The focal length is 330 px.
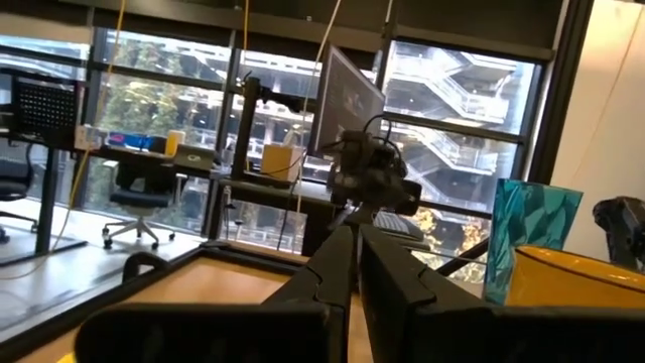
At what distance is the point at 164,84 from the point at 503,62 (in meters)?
3.458

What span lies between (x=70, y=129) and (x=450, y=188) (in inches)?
126.73

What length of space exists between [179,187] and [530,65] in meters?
3.694

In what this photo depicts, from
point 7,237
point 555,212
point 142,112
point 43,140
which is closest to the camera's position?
point 555,212

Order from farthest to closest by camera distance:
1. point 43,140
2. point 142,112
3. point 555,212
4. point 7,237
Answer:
point 142,112 > point 7,237 > point 43,140 > point 555,212

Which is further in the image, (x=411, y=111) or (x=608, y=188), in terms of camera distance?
(x=411, y=111)

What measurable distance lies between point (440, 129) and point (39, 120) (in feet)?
10.652

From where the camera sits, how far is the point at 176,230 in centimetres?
349.5

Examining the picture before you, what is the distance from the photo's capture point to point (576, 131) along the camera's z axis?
7.272 ft

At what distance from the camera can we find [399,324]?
0.226ft

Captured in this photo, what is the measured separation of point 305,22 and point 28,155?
2.861m

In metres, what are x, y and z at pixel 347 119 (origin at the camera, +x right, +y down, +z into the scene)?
(0.080, -0.234, 1.185)

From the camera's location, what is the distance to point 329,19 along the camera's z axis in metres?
3.131

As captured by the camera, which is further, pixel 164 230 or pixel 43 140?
pixel 164 230

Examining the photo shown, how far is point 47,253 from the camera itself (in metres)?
2.710

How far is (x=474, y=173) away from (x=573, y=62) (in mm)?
2803

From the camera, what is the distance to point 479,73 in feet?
10.444

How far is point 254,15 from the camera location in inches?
126.14

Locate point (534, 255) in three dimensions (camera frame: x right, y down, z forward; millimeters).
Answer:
(176, 60, 271)

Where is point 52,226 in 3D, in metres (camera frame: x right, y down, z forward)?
(-2.545, 0.395, 3.014)

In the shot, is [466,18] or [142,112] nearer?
[466,18]

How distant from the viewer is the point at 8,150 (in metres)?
2.888

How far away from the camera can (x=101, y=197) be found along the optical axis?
11.614 feet
